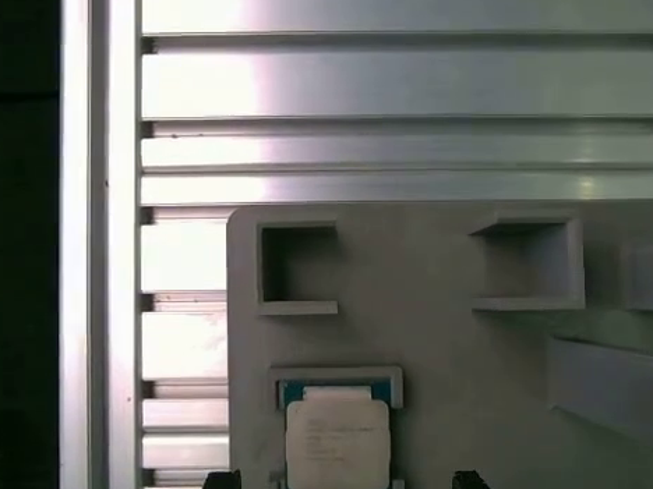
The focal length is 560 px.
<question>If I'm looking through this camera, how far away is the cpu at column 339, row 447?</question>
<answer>Roughly 0.225 meters.</answer>
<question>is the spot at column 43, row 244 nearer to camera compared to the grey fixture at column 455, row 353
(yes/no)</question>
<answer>no</answer>
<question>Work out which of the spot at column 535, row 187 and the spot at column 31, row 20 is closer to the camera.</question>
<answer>the spot at column 535, row 187</answer>
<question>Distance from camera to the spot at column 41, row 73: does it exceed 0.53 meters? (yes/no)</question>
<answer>yes</answer>
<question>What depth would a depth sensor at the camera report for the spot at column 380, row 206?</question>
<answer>It's roughly 0.251 meters from the lens.</answer>
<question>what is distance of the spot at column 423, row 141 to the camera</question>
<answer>Looks like 0.261 meters.</answer>
